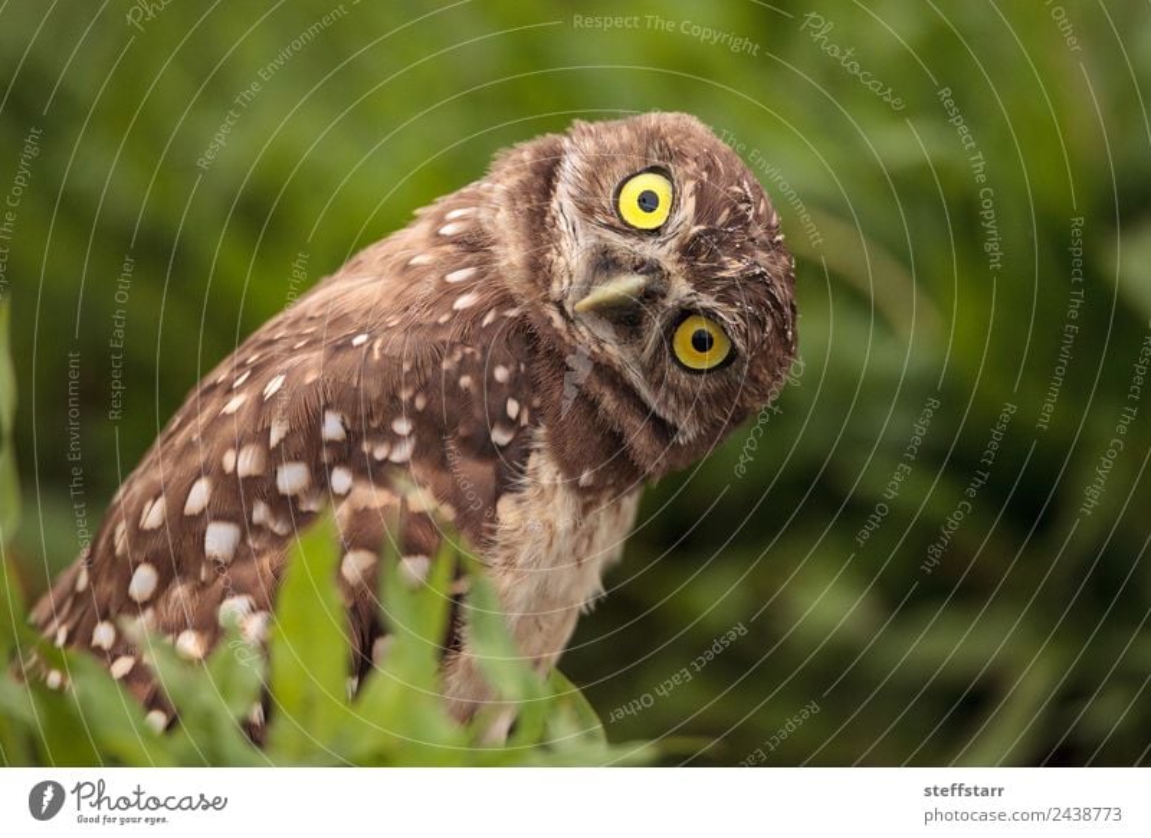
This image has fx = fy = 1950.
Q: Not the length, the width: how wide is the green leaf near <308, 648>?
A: 14mm
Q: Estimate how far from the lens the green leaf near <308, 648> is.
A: 358mm
